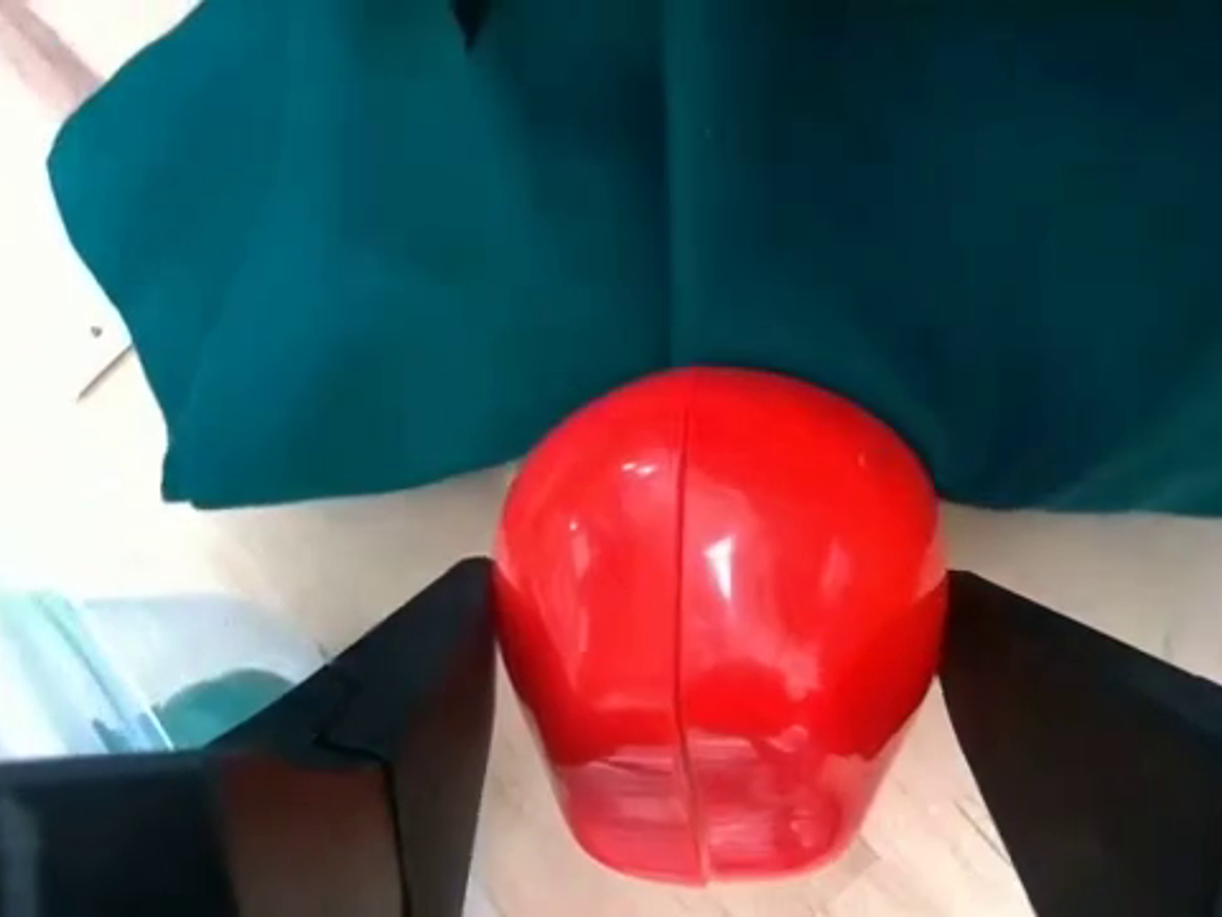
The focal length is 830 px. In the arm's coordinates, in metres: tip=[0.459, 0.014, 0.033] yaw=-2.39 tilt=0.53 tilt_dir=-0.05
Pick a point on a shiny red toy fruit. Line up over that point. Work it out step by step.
Shiny red toy fruit: at (711, 599)
Spot straight below the gripper: (725, 603)
Offset right in the image ≈ 0.006 m
Offset up in the image ≈ 0.004 m
Image right, in the arm's axes = (cos(yaw), sin(yaw)) = (cos(-2.39), sin(-2.39)) = (-0.731, -0.683)
Image up, in the arm's axes = (-sin(yaw), cos(yaw)) = (0.683, -0.731)
Move = offset right × image right + offset up × image up = 0.006 × (-0.731, -0.683) + 0.004 × (0.683, -0.731) = (-0.002, -0.007) m
New position = tip + move = (0.459, 0.014) + (-0.002, -0.007) = (0.457, 0.007) m
Distance to move = √((-0.002)² + (-0.007)²) = 0.007 m
Lined up before moving (within 0.02 m)? 0.007 < 0.02, so yes
